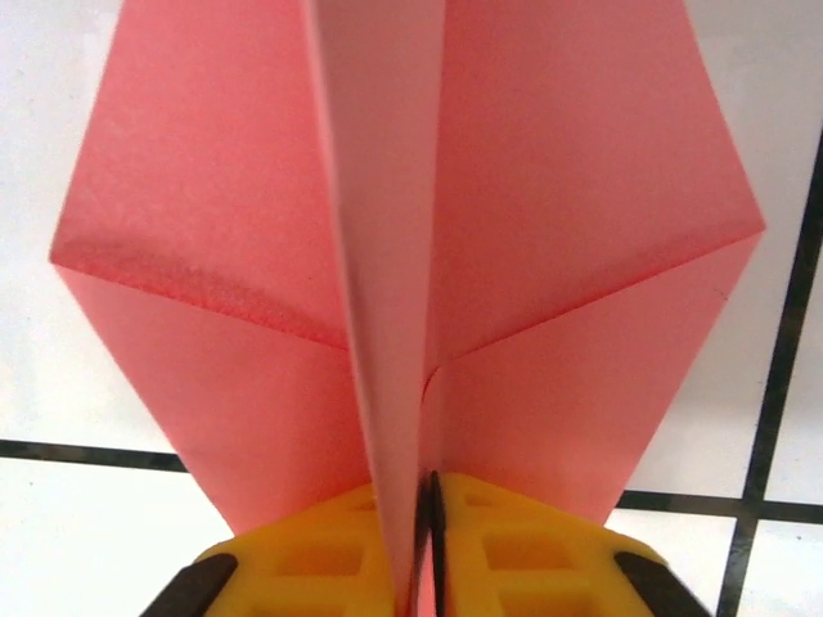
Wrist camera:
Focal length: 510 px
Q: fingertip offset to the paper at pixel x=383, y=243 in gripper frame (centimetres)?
Left: 0.6cm; up: 4.9cm; back: 0.0cm.

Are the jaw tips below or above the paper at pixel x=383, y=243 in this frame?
Below.

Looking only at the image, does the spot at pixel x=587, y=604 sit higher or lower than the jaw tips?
Lower.

